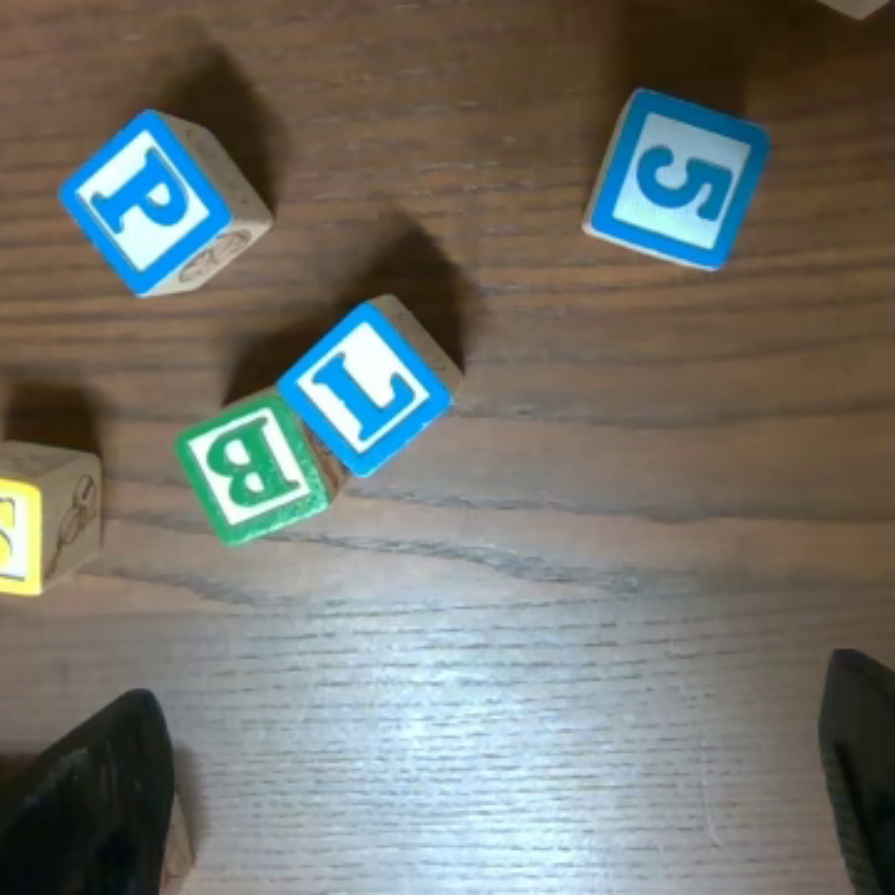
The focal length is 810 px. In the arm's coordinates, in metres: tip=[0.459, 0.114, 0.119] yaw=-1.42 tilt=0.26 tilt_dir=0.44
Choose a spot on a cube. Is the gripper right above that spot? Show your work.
Cube: at (11, 498)
Where the gripper would land: (506, 489)
Offset right in the picture ≈ -0.120 m
Offset up in the picture ≈ 0.002 m
Picture right, in the arm's axes = (cos(yaw), sin(yaw)) = (cos(-1.42), sin(-1.42)) = (0.150, -0.989)
Picture up, in the arm's axes = (-sin(yaw), cos(yaw)) = (0.989, 0.150)
Move = offset right · picture right + offset up · picture up = -0.120 · (0.150, -0.989) + 0.002 · (0.989, 0.150) = (-0.016, 0.119) m
New position = tip + move = (0.459, 0.114) + (-0.016, 0.119) = (0.443, 0.233) m
Length of the move = √((-0.016)² + 0.119²) = 0.120 m
Lined up (within 0.02 m)? 0.120 ≥ 0.02, so no
